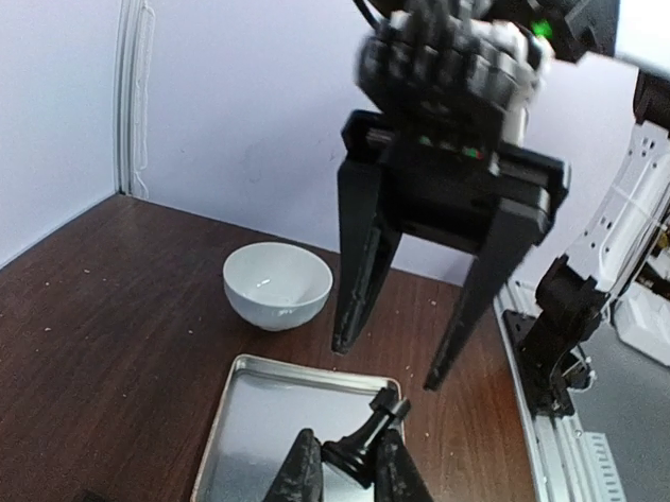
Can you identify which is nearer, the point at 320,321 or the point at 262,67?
the point at 320,321

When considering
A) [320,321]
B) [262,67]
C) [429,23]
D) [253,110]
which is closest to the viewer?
[429,23]

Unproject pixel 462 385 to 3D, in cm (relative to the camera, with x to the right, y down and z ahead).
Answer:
(14.6, 15.5, 37.3)

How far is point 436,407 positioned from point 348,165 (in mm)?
299

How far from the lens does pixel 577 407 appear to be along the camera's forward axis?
0.355m

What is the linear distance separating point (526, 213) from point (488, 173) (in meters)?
0.021

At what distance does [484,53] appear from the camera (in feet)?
0.219

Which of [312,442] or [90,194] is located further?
[90,194]

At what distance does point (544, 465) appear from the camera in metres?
0.286

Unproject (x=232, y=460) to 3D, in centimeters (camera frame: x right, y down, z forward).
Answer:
(-8.6, 17.0, 25.1)

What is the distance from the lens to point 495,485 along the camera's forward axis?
263 millimetres

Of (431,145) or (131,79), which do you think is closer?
(431,145)

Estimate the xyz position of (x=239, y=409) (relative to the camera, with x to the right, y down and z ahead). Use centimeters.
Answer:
(-8.8, 14.3, 29.6)

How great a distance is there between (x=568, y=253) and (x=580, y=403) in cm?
20.1

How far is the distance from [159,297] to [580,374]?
1.891 feet

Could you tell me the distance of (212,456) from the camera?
249mm

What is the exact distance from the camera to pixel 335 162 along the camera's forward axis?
0.575 metres

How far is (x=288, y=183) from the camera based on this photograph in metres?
0.604

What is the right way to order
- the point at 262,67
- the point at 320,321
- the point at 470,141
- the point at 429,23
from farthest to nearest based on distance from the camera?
the point at 262,67, the point at 320,321, the point at 470,141, the point at 429,23

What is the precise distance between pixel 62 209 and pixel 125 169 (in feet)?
0.552

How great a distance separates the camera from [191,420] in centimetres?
27.3

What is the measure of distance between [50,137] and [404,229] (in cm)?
56.3

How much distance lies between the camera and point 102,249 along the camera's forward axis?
44.5 centimetres
